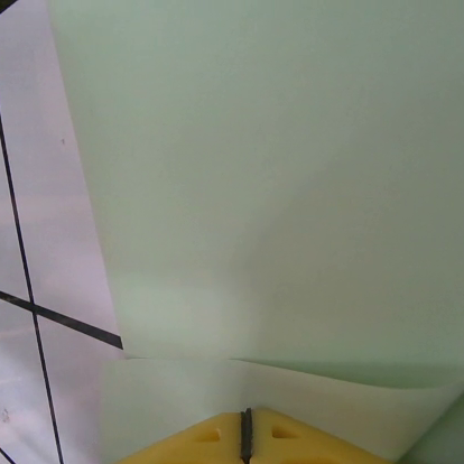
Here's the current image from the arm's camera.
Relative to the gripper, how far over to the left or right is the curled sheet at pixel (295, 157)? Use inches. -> right by 0.3
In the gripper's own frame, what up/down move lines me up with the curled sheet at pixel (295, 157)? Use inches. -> up by 2.2
